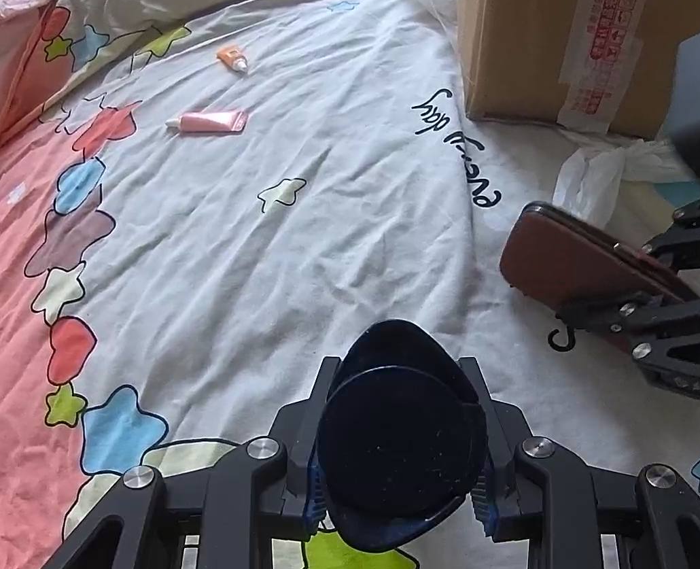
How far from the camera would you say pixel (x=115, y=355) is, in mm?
224
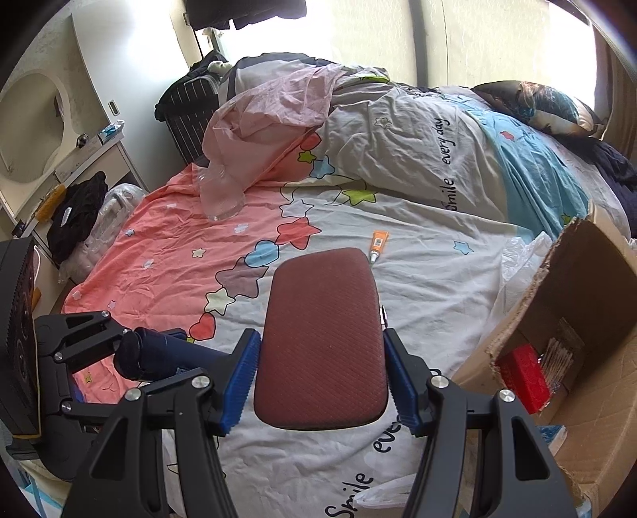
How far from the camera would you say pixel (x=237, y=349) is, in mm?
97
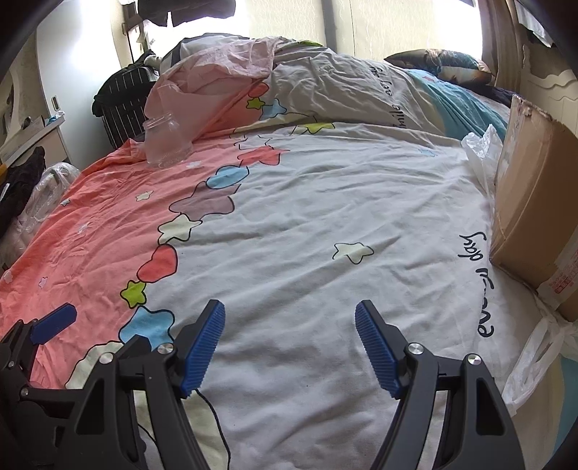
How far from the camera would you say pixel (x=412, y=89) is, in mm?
343
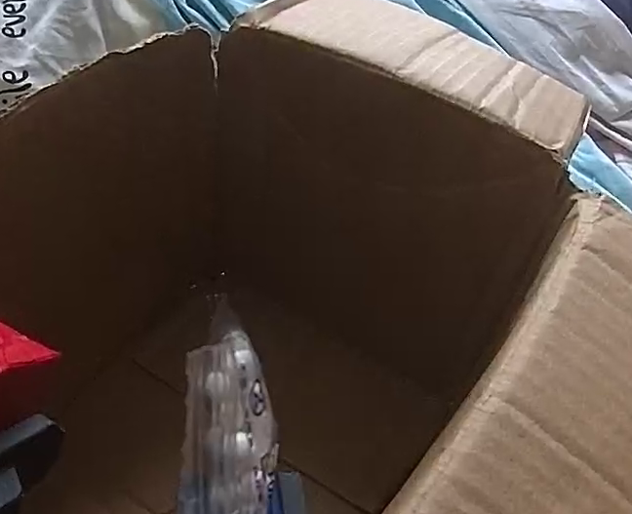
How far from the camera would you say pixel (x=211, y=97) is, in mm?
256
